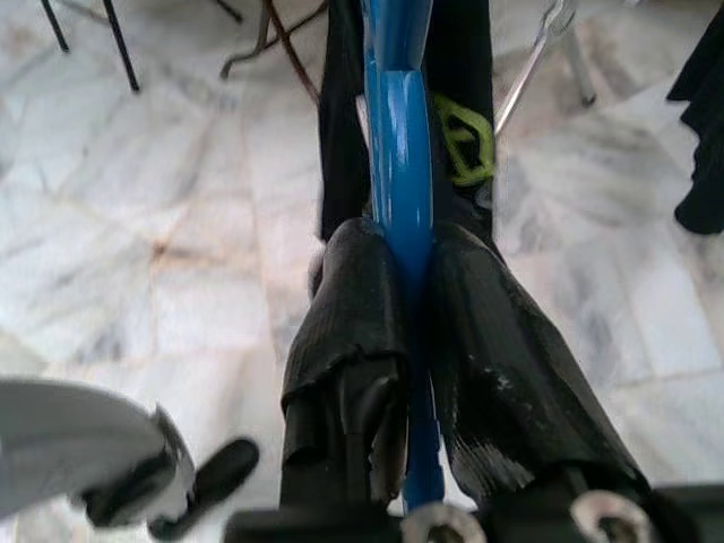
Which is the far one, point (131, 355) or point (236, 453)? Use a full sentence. Comparing how far point (131, 355) and point (236, 453) are from the camera, the farther is point (131, 355).
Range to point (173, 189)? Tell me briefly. The camera's distance to point (173, 189) comes out to 110.6 centimeters.
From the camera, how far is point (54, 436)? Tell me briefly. The camera sees point (54, 436) at a depth of 28.1 centimeters.
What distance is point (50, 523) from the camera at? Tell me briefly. Point (50, 523) is at a depth of 69.3 centimeters.
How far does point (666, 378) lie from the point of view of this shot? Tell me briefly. The camera's distance to point (666, 378) comes out to 78.2 centimeters.
